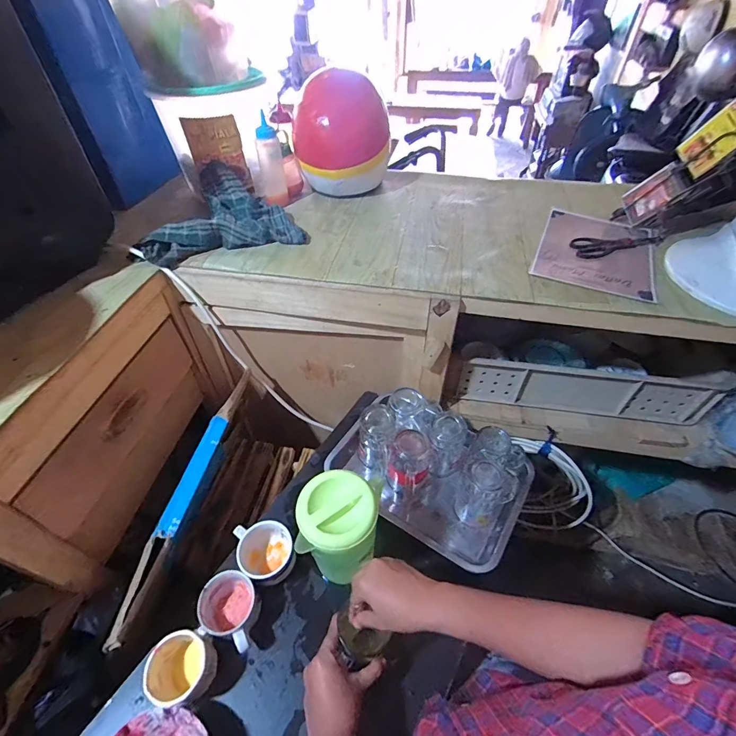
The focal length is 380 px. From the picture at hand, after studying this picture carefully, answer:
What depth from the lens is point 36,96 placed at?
1.892 ft

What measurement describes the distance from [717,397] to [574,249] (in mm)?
458

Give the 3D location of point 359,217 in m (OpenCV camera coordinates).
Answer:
(-0.020, -0.352, 0.883)

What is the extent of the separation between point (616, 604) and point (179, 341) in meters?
1.672

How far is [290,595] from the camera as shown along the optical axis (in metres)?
0.624

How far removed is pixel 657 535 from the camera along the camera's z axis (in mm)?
1232

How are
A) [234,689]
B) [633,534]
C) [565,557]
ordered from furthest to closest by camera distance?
[565,557]
[633,534]
[234,689]

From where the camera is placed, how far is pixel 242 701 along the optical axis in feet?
1.741

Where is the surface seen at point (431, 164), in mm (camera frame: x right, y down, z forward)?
(200, -642, 1195)

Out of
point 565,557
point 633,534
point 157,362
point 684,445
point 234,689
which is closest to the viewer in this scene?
point 234,689

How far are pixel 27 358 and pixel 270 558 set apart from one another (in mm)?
503

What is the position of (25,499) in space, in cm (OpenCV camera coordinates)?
(-49.4, 19.0, 54.6)

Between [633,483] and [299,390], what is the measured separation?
1.185 meters

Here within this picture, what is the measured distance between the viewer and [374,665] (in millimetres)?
499

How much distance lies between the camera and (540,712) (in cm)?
27.0

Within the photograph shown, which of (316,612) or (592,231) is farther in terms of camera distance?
(592,231)

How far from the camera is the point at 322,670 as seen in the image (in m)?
0.465

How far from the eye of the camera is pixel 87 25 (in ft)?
2.806

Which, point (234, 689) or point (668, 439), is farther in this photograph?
point (668, 439)

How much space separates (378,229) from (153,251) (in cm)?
46.6

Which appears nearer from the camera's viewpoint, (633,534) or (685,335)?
(685,335)

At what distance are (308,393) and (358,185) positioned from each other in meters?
0.541

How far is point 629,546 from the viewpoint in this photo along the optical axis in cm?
127.7
